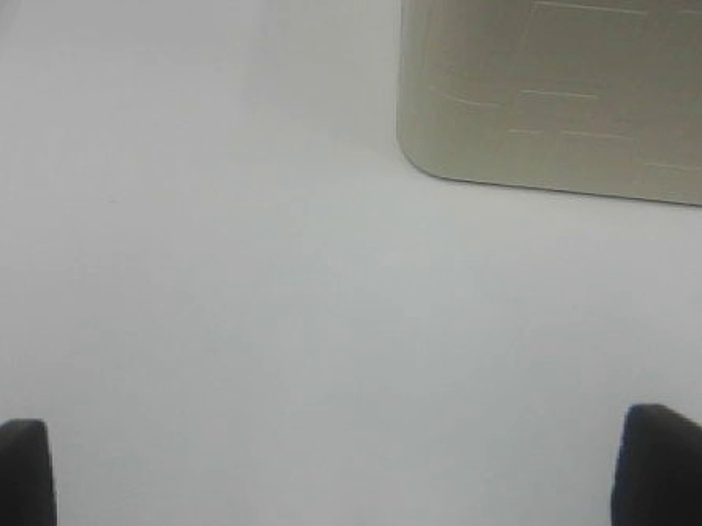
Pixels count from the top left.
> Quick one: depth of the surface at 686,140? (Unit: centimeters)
38.4
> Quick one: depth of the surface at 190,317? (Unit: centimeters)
37.7
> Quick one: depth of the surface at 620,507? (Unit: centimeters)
12.1
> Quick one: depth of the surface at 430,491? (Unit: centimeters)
34.0
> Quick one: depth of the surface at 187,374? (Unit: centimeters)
36.0
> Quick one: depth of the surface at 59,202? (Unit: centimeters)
40.8
